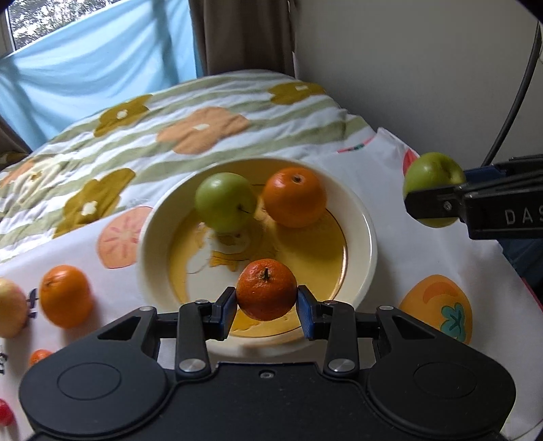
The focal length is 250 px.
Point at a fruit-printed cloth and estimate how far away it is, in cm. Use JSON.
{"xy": [441, 264], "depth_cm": 20.8}
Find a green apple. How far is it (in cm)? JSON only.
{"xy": [224, 200], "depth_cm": 20.4}
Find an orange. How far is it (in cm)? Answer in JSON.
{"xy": [293, 196], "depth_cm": 20.8}
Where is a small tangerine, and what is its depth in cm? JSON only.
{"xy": [266, 288], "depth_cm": 13.3}
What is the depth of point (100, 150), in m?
0.716
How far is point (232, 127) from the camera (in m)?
0.710
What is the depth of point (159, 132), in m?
0.720
